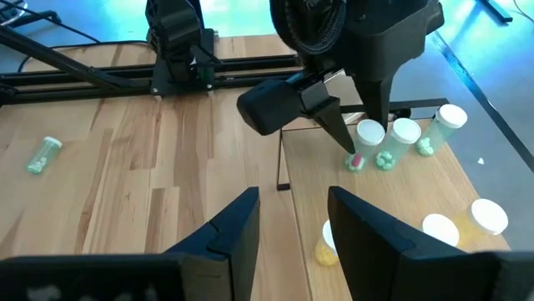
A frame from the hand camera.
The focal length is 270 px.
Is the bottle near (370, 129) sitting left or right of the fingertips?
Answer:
right
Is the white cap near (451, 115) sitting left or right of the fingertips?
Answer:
right
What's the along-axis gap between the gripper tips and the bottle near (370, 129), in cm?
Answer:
15.0
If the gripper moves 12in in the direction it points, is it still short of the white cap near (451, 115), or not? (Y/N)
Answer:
N
